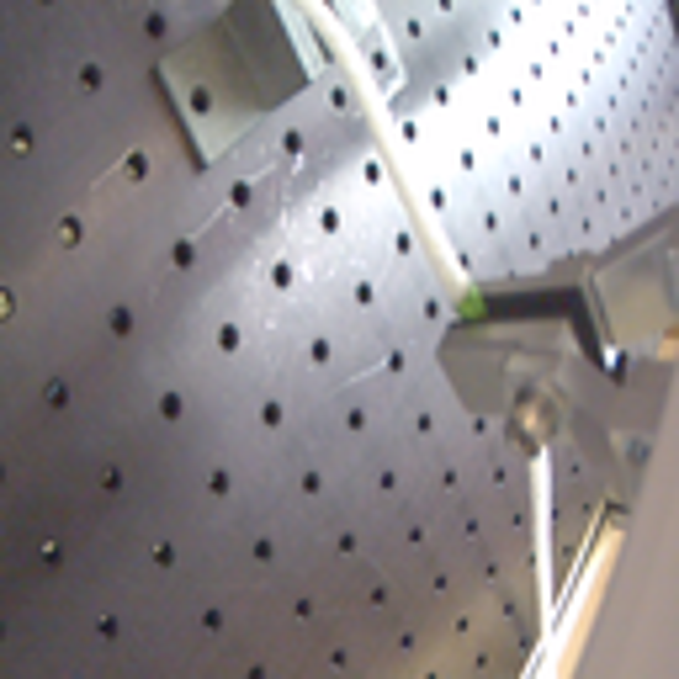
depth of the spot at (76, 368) roughly 147 mm
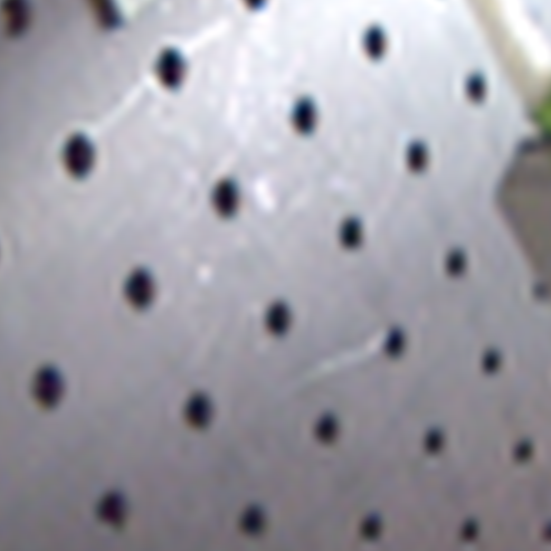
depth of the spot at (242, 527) roughly 232 mm
